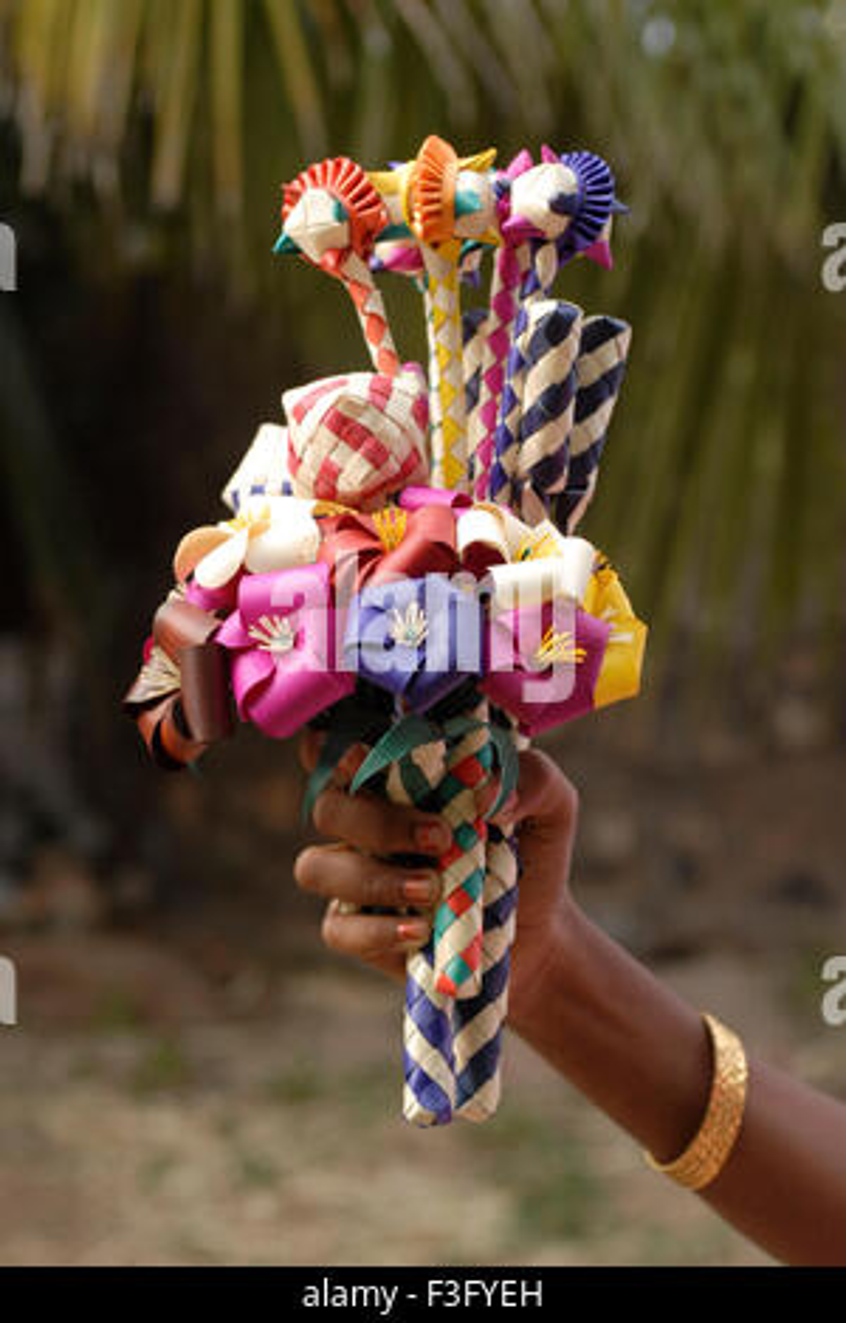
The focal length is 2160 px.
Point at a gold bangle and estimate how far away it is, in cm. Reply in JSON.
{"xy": [717, 1115], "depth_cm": 92.6}
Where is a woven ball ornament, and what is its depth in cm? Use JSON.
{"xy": [356, 435], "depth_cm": 80.2}
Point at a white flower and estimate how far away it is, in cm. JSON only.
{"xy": [252, 543], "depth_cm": 78.7}
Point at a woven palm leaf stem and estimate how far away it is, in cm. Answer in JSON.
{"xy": [492, 994], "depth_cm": 81.8}
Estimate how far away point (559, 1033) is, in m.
0.933
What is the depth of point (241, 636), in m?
0.791
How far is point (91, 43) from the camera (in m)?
1.242
